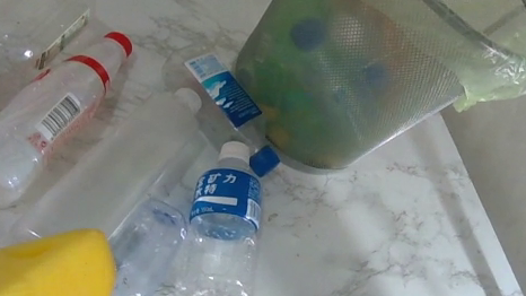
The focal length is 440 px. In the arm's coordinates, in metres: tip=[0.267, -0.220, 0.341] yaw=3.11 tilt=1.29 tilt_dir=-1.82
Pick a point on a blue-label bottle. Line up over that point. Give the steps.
Blue-label bottle: pixel (224, 227)
Where the gripper would land: below the image
Gap right in the image: about 0.080 m
Gap up in the image: about 0.134 m
Image right, in the arm's axes = (cos(yaw), sin(yaw)) = (cos(3.11), sin(3.11)) = (-1.000, 0.032)
Image up, in the arm's axes = (-sin(yaw), cos(yaw)) = (-0.032, -1.000)
Move = gap right * image right + gap up * image up = 0.080 * (-1.000, 0.032) + 0.134 * (-0.032, -1.000) = (-0.084, -0.131) m
New position = tip + move = (0.267, -0.220) + (-0.084, -0.131) = (0.183, -0.351) m
Length of the move = sqrt((-0.084)^2 + (-0.131)^2) = 0.156 m
Lined up before moving (within 0.02 m)? 0.156 >= 0.02, so no
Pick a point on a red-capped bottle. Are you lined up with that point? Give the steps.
Red-capped bottle: pixel (41, 122)
Where the gripper would land: below the image
Gap right in the image: about -0.082 m
Gap up in the image: about 0.172 m
Image right, in the arm's axes = (cos(yaw), sin(yaw)) = (cos(3.11), sin(3.11)) = (-1.000, 0.032)
Image up, in the arm's axes = (-sin(yaw), cos(yaw)) = (-0.032, -1.000)
Move = gap right * image right + gap up * image up = -0.082 * (-1.000, 0.032) + 0.172 * (-0.032, -1.000) = (0.076, -0.175) m
New position = tip + move = (0.267, -0.220) + (0.076, -0.175) = (0.343, -0.395) m
Length of the move = sqrt(0.076^2 + (-0.175)^2) = 0.191 m
Lined up (within 0.02 m)? 0.191 >= 0.02, so no
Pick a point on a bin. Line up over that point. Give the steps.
Bin: pixel (409, 63)
Where the gripper would land: below the image
Gap right in the image: about 0.158 m
Gap up in the image: about 0.251 m
Image right, in the arm's axes = (cos(yaw), sin(yaw)) = (cos(3.11), sin(3.11)) = (-1.000, 0.032)
Image up, in the arm's axes = (-sin(yaw), cos(yaw)) = (-0.032, -1.000)
Move = gap right * image right + gap up * image up = 0.158 * (-1.000, 0.032) + 0.251 * (-0.032, -1.000) = (-0.166, -0.246) m
New position = tip + move = (0.267, -0.220) + (-0.166, -0.246) = (0.101, -0.466) m
Length of the move = sqrt((-0.166)^2 + (-0.246)^2) = 0.297 m
Lined up before moving (within 0.02 m)? 0.297 >= 0.02, so no
